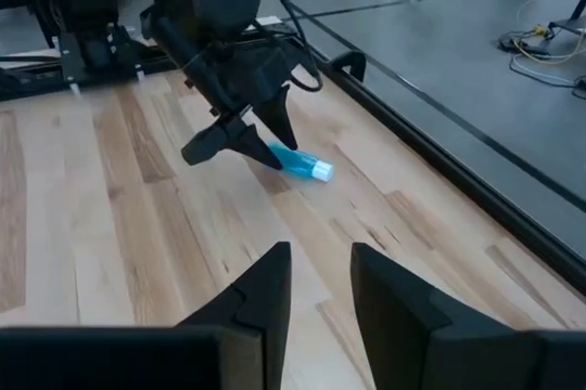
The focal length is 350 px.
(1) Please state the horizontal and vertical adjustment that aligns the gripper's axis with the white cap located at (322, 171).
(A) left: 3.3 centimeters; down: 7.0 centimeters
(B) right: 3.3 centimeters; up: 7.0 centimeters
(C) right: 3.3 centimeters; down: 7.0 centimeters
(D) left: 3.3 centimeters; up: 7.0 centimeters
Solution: C
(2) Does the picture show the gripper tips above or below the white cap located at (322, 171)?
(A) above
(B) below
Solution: B
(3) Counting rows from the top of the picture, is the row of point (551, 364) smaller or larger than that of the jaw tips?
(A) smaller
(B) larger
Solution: B
